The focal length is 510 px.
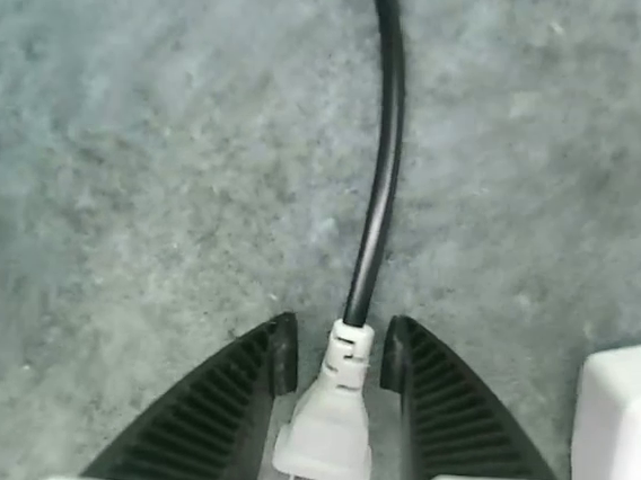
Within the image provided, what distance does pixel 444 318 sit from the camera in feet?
0.402

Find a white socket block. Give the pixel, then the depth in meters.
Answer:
(634, 432), 0.111 meters

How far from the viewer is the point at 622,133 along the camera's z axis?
11.1 centimetres

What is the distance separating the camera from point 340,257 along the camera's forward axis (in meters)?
0.116

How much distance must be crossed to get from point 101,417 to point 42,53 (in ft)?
0.272

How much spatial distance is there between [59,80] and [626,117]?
0.387 feet

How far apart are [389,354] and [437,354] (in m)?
0.010

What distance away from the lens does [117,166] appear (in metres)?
0.107

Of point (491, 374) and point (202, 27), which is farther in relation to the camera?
point (491, 374)

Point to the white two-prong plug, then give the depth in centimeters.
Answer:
(324, 424), 11.3 centimeters

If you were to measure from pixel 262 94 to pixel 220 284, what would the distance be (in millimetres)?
43

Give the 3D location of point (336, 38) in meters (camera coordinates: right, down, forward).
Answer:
(0.003, -0.040, 0.102)

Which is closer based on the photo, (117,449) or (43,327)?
(117,449)

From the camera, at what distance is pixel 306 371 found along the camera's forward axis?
0.409ft

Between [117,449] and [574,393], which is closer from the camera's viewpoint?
[117,449]

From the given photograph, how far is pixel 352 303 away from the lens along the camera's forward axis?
4.50 inches

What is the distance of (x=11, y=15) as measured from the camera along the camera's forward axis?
0.320 ft

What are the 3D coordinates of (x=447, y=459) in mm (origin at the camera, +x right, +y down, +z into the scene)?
(21, 36, 82)

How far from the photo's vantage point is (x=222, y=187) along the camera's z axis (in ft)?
0.360
